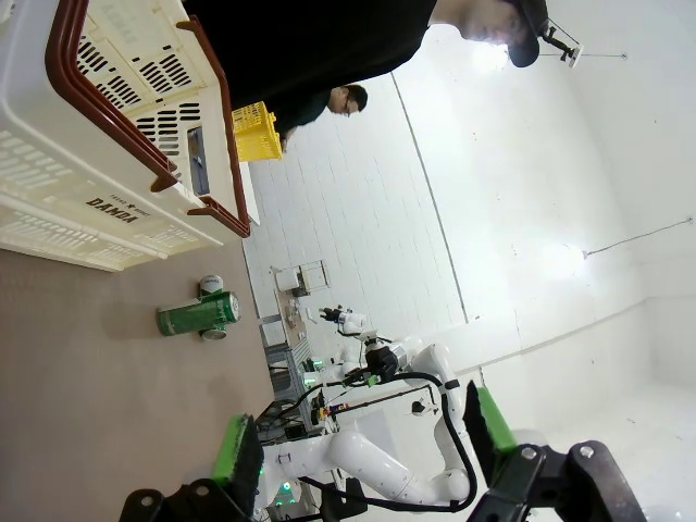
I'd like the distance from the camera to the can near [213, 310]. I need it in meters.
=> 0.582 m
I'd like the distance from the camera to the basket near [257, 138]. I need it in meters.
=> 1.344 m
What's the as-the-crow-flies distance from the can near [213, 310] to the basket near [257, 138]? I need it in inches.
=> 36.8 in
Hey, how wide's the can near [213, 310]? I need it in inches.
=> 2.0 in
